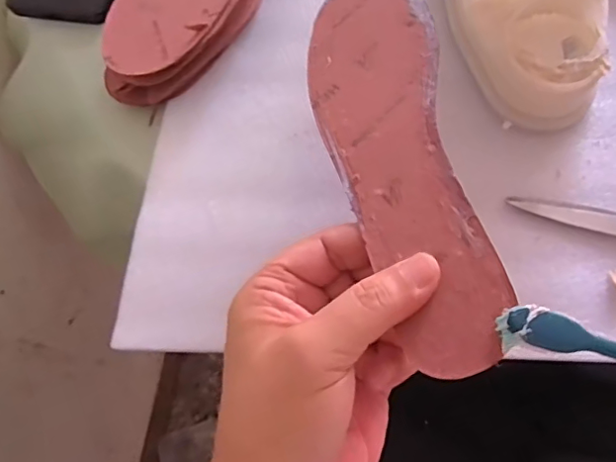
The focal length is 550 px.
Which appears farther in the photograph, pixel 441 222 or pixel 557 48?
pixel 557 48

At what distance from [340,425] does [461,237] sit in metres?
0.090

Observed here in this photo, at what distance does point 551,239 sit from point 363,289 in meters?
0.174

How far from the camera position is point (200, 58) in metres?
0.408

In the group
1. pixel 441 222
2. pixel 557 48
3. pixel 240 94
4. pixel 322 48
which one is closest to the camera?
pixel 441 222

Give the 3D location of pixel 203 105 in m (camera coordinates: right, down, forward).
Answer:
(-0.069, -0.088, 0.401)

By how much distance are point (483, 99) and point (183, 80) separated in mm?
211

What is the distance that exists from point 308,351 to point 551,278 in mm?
189

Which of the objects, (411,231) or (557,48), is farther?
(557,48)

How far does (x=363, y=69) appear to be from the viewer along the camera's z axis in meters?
0.292

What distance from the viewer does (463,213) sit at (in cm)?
23.1

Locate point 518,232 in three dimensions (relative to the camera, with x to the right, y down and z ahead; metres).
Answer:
(0.134, 0.001, 0.334)

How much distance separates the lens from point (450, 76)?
1.235ft

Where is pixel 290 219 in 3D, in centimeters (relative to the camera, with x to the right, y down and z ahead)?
(-0.8, -0.8, 35.2)

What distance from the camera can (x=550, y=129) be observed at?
13.60 inches

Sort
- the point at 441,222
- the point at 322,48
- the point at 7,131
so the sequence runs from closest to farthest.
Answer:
the point at 441,222 → the point at 322,48 → the point at 7,131

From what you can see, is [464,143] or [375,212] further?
[464,143]

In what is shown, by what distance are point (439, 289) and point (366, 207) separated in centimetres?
5.3

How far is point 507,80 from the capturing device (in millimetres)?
345

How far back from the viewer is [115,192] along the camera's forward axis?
1.494 ft

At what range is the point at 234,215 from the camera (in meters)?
0.358

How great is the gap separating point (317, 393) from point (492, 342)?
0.069 metres

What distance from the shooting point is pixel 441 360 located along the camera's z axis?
21.2 cm
